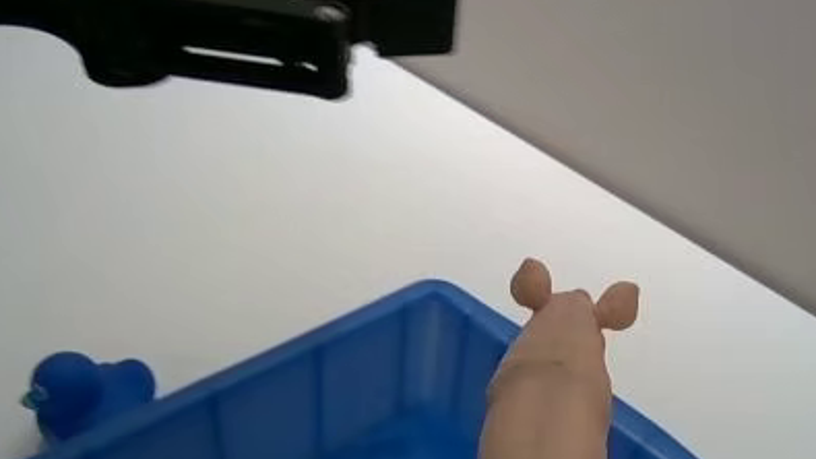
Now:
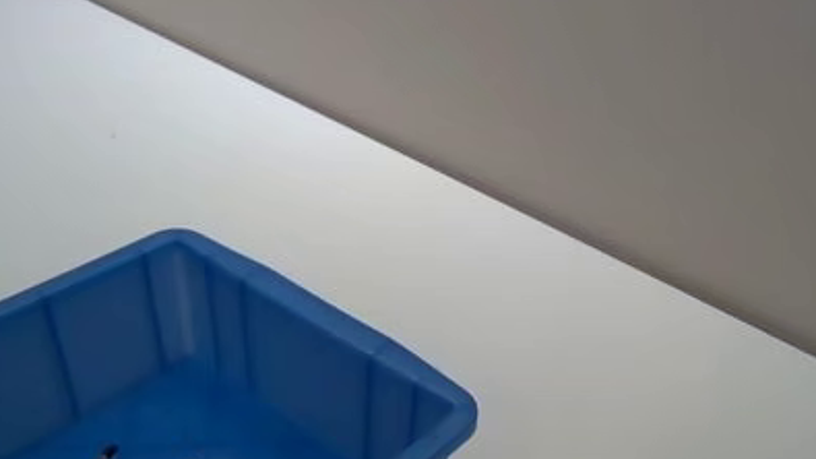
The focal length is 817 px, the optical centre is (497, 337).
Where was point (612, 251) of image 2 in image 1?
out of view
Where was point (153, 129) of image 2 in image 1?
[376, 151]
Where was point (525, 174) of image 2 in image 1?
[750, 232]
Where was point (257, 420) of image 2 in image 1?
out of view
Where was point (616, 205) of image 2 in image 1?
out of view
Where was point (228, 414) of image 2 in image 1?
out of view
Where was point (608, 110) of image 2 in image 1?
out of view
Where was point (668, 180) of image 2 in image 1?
out of view
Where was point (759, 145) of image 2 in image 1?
out of view
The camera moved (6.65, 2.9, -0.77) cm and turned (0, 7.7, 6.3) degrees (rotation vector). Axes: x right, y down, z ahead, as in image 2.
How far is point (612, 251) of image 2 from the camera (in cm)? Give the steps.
Match in image 1: out of view, so can't triangulate
Depth by eye ≈ 55.3 cm
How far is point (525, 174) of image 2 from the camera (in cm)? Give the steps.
Match in image 1: (750, 232)
Lens distortion: small
Corrected for the turn = (750, 232) rotated by (0, -7.7, -6.3) degrees = (622, 215)
Disparity in x = 622 - 525 = 97 px
Pixels from centre = 622 - 497 = 125 px
Depth = (focal length * move right - pixels from centre * move ahead) / disparity = (817 * 6.65 - 125 * (-0.77)) / 97 = (5433.05 - (-96.25)) / 97 = 5529.3 / 97 = 57.0 cm
